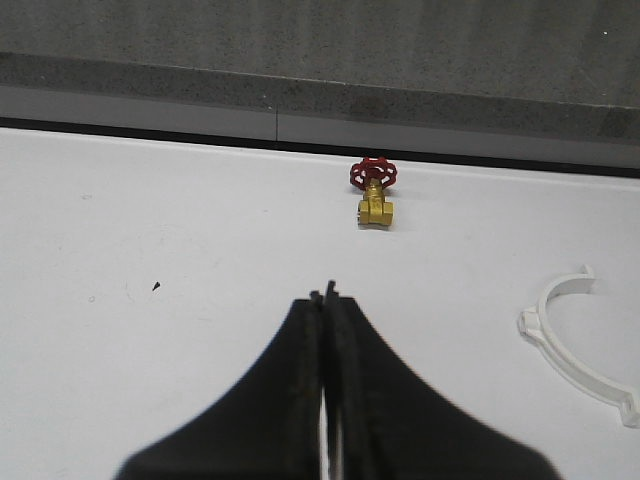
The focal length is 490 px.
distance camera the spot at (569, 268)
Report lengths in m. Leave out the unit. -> 0.486
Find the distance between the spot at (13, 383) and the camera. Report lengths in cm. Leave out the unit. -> 35.0
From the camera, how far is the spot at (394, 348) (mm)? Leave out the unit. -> 399
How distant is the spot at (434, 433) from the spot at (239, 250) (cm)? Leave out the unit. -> 41.5
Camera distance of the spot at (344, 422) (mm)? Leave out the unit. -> 80
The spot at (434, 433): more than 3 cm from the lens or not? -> yes
